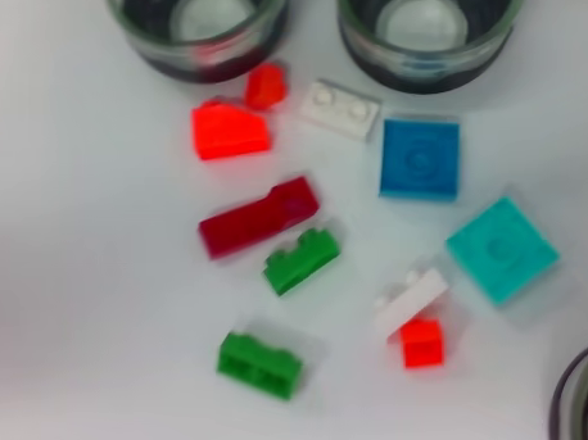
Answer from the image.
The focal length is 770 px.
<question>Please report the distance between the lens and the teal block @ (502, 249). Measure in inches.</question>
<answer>About 12.2 inches.</answer>
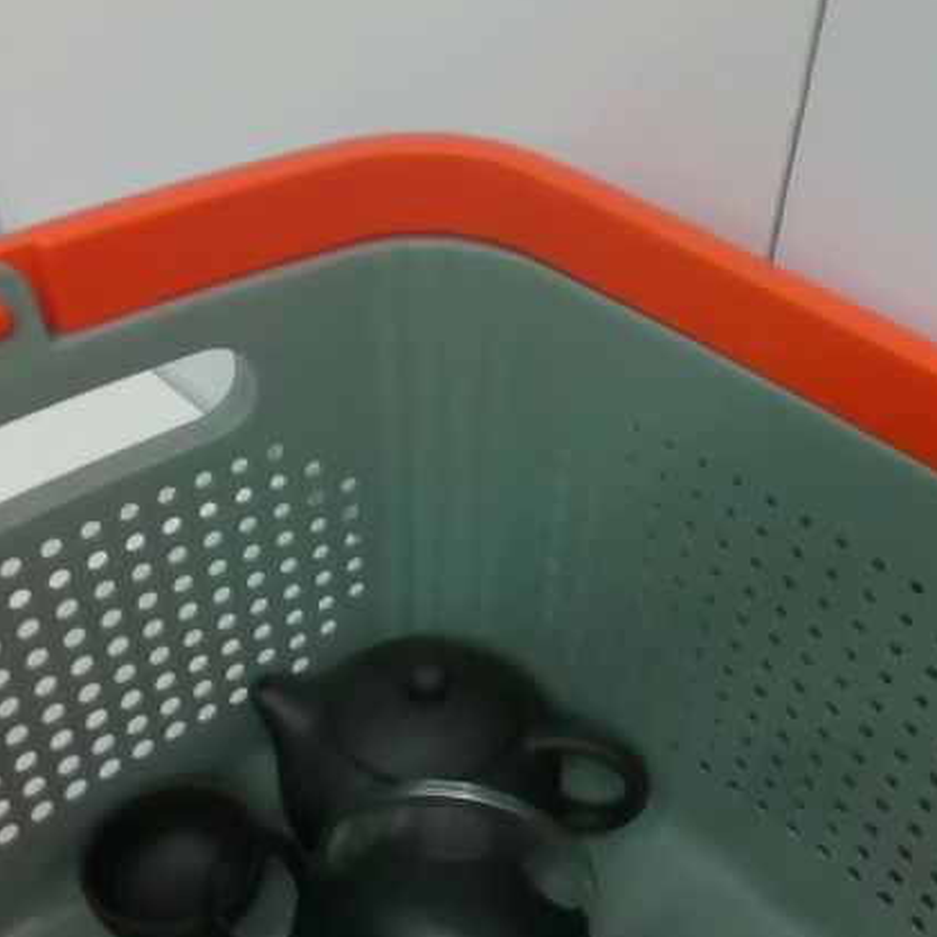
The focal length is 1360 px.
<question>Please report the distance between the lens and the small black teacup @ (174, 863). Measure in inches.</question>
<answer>About 15.2 inches.</answer>
